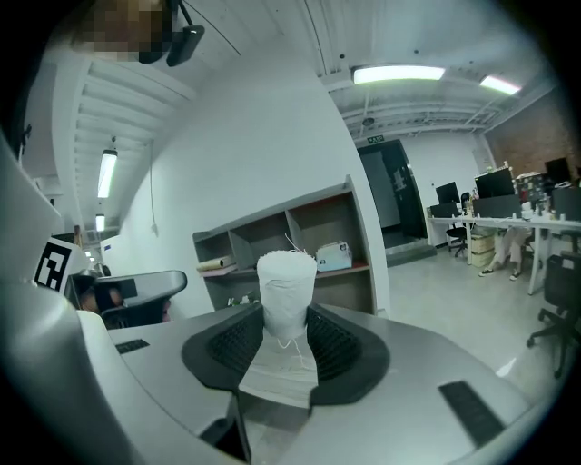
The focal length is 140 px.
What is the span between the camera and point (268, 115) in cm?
61.0

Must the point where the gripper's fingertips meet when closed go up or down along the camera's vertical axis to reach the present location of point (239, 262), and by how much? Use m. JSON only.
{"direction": "down", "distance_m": 0.078}

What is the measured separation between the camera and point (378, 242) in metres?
0.512

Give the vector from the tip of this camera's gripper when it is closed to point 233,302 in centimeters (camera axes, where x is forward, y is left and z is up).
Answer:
(56.6, 28.7, -31.7)

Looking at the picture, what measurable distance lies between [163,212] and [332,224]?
1471 millimetres

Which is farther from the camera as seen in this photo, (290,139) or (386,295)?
(290,139)

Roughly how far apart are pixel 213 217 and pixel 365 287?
0.913 m

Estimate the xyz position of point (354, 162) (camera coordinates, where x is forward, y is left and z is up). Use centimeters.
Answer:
(51.2, -28.5, 31.2)

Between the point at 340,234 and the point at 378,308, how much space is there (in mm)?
393

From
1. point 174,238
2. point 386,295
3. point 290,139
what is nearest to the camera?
point 386,295

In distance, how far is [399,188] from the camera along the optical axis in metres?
2.713

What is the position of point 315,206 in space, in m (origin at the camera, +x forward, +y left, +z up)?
(0.555, -0.115, 0.118)

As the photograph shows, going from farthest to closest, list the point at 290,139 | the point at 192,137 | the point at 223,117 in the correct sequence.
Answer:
the point at 192,137 → the point at 223,117 → the point at 290,139

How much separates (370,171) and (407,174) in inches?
37.49

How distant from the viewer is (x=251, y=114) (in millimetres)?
642

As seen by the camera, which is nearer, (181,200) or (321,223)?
(321,223)

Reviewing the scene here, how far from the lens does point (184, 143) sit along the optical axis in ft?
2.856

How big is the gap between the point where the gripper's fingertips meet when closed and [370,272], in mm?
444

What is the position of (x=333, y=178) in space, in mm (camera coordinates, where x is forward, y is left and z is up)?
(548, -197, 243)

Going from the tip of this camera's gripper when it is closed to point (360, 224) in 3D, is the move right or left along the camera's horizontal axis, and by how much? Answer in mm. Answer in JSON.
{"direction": "right", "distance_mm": 265}

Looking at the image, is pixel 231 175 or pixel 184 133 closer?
pixel 231 175

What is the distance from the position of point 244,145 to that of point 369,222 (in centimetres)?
75.2

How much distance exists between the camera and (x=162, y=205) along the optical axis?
1.041 metres

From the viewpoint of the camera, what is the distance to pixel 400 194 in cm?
274.9

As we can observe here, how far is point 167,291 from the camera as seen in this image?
0.117 m

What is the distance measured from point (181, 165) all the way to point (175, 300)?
133.2 cm

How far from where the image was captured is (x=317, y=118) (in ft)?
1.754
